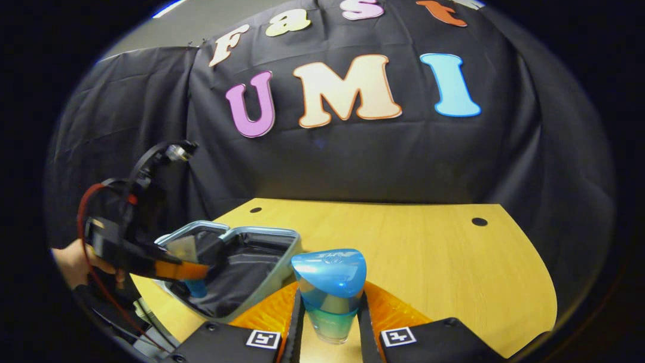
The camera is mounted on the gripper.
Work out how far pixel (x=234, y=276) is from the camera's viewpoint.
0.389 m
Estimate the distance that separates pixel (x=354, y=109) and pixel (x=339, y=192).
0.384 m
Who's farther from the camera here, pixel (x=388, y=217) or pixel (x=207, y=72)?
pixel (x=207, y=72)
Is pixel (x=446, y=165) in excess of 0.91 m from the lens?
no
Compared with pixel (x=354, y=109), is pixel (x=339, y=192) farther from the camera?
yes
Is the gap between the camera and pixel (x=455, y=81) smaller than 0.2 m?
no
